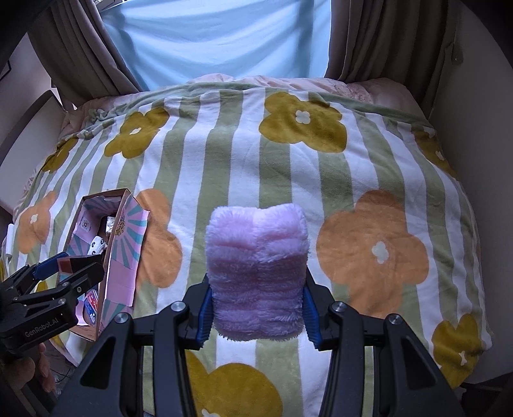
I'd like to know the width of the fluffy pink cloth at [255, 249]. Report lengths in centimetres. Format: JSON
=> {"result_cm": 4.7}
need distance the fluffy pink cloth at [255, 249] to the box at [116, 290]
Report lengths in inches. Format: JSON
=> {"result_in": 13.7}
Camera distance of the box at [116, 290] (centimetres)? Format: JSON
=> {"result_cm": 28.2}
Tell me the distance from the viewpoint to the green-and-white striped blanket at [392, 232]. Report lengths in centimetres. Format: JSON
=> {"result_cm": 35.7}
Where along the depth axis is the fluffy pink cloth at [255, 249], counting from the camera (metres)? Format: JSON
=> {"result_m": 0.086}
